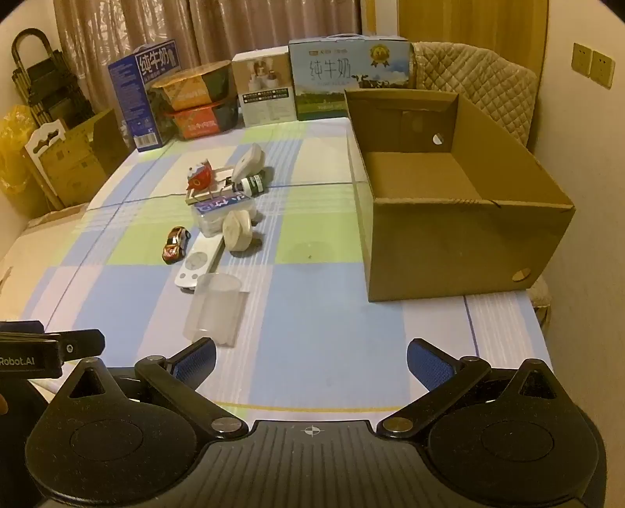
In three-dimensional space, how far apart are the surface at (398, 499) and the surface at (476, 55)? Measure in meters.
About 0.915 meters, straight-line.
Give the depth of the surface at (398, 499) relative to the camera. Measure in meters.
Maybe 0.036 meters.
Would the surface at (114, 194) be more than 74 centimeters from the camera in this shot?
no
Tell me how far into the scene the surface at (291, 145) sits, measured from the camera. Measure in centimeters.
Approximately 56.0 centimeters.
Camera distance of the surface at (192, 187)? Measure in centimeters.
The camera is 46.8 centimeters from the surface at (192, 187).
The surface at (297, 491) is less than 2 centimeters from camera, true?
no
